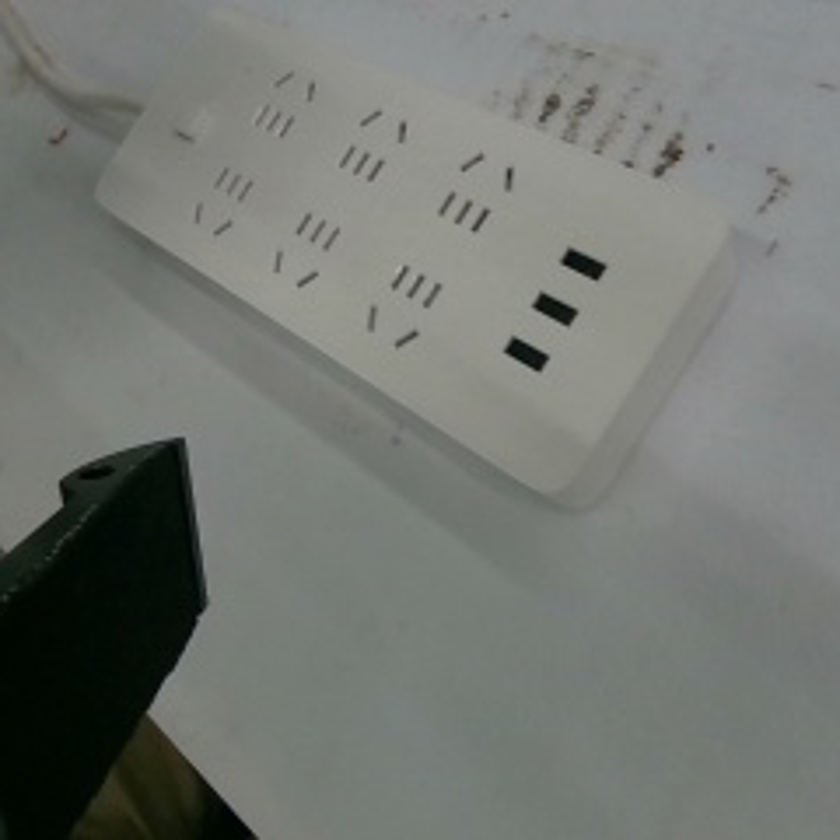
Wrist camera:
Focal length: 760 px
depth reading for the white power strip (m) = 0.209
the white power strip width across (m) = 0.085
